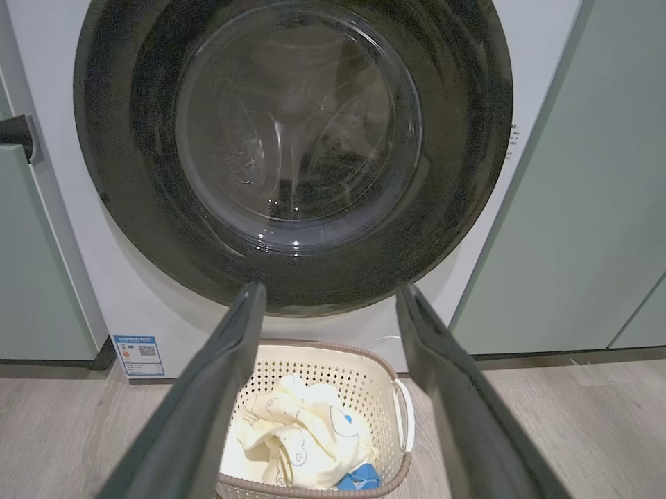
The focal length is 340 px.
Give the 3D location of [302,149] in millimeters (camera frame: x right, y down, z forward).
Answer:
(-43, -135, 455)

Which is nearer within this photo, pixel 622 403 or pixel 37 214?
pixel 37 214

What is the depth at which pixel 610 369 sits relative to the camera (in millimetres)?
850

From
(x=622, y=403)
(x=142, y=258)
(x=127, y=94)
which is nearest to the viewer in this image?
(x=127, y=94)

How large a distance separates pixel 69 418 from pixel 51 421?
0.030 m

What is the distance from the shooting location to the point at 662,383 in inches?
32.47

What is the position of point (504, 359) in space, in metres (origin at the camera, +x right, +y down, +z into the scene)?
(0.418, 0.270, 0.834)

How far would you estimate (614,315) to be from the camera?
713 millimetres

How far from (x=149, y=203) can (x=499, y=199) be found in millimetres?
478

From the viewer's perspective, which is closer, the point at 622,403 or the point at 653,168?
the point at 653,168

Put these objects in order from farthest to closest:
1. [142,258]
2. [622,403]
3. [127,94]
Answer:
[622,403]
[142,258]
[127,94]

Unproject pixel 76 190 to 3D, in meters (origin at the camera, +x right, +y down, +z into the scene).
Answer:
(-0.331, -0.075, 0.425)

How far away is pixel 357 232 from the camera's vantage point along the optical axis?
499mm

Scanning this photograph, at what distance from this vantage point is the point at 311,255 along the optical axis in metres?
0.499

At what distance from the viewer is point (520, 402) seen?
0.741 meters

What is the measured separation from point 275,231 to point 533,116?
382 millimetres

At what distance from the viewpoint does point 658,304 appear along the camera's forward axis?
2.343ft

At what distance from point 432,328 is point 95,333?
685 mm

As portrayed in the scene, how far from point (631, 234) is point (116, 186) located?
798 millimetres

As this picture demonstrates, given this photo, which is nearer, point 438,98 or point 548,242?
point 438,98

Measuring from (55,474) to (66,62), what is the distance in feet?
2.059

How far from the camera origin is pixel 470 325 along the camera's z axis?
25.86 inches

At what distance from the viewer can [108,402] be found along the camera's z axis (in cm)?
64.8
